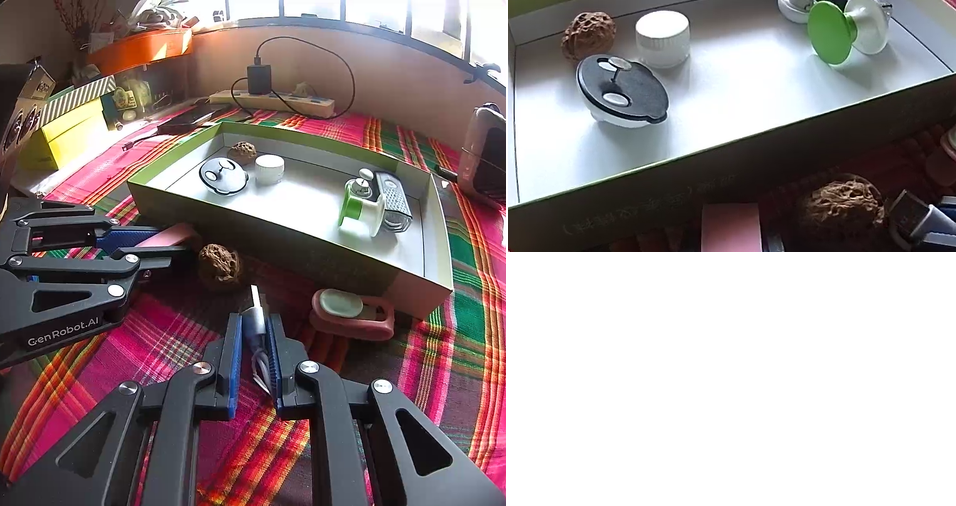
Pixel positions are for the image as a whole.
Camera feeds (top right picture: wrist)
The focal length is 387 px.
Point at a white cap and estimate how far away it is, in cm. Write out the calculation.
Pixel: (662, 38)
Edges: (635, 42), (689, 39)
Size in pixels = √((689 - 635)² + (42 - 39)²) = 54 px
True size ≈ 2.6 cm
Depth = focal length · true size / size in pixels = 387 · 2.6 / 54 = 18.6 cm
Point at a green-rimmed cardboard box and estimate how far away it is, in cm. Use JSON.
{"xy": [616, 213], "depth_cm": 11.4}
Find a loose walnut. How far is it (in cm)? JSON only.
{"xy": [839, 207], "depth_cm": 11.4}
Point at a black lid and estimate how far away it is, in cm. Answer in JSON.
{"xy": [622, 90], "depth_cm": 15.3}
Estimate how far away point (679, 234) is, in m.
0.133
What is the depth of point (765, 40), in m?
0.209
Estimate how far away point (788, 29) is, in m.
0.217
